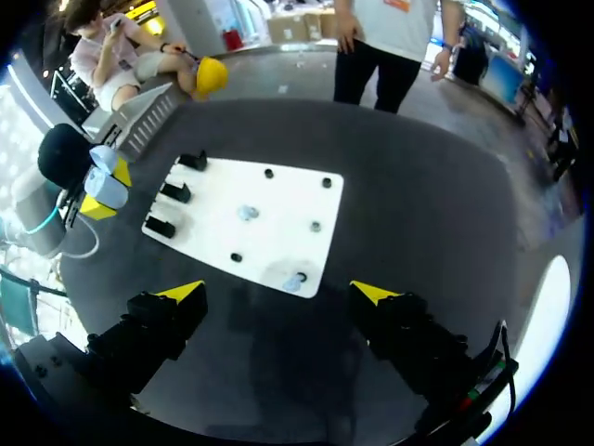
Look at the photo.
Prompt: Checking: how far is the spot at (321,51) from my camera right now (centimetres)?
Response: ~191 cm

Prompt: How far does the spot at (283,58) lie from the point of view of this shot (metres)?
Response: ~1.92 m

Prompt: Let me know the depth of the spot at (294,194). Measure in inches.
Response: ~10 in

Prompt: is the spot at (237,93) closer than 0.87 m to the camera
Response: No

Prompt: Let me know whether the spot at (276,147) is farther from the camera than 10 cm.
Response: Yes

